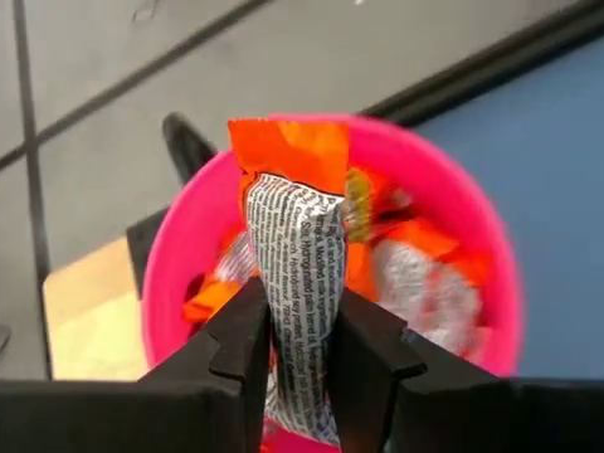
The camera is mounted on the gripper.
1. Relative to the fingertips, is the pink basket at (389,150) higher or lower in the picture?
higher
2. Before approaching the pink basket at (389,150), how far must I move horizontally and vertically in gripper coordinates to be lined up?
46 millimeters to the right, then 29 millimeters up
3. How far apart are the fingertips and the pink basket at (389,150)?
89 millimeters
